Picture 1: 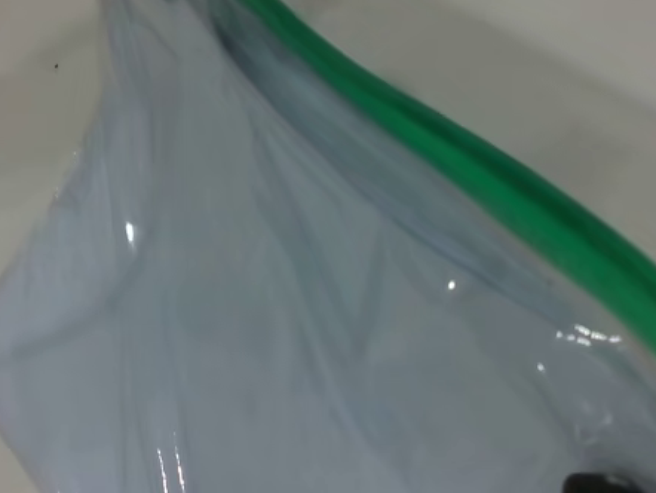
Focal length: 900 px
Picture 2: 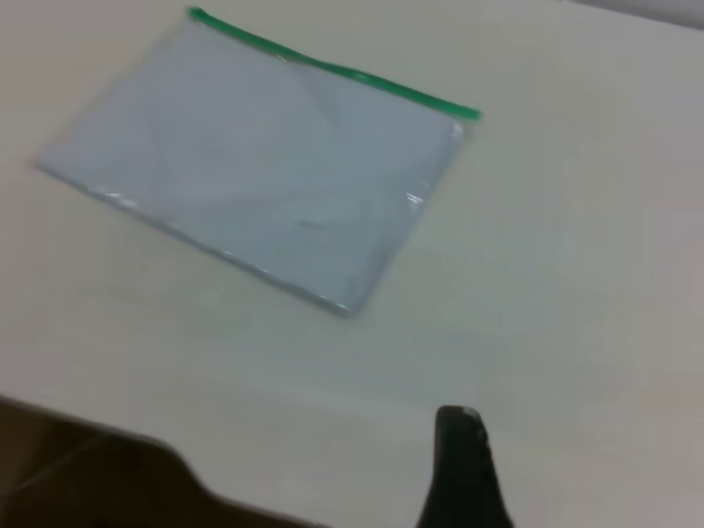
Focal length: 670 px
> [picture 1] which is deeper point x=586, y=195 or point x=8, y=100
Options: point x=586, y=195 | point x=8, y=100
point x=8, y=100
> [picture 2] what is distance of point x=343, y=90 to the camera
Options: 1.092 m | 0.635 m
0.635 m
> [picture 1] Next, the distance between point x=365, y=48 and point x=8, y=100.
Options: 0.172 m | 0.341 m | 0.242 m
0.172 m
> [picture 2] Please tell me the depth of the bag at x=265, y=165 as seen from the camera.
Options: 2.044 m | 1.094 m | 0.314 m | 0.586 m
0.586 m
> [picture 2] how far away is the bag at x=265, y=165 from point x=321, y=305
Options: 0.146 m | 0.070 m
0.146 m
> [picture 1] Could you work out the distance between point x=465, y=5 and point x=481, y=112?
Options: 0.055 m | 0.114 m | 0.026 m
0.055 m
